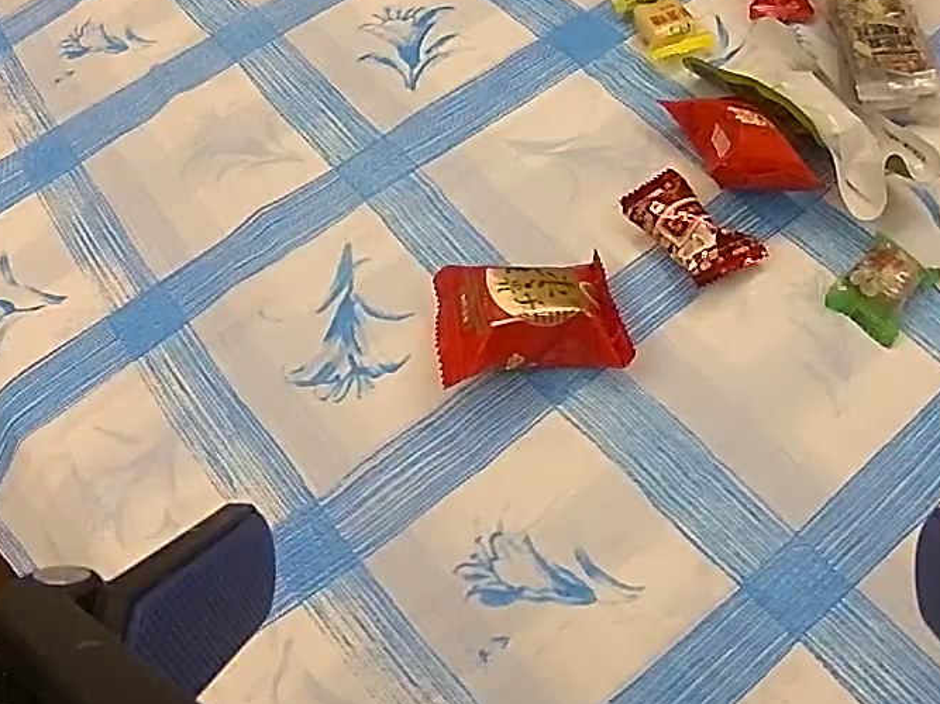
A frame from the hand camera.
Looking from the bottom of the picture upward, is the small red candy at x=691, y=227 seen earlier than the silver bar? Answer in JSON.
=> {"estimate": "yes"}
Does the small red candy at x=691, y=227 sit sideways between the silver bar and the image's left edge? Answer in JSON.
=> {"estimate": "yes"}
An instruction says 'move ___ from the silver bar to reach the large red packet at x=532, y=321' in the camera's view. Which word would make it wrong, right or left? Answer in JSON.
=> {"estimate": "right"}
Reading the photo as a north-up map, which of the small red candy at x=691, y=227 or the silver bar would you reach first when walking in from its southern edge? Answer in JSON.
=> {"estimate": "the small red candy"}
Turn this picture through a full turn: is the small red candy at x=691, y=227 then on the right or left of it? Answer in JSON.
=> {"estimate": "right"}
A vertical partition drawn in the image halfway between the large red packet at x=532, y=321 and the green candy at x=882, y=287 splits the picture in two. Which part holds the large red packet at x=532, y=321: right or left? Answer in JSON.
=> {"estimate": "left"}
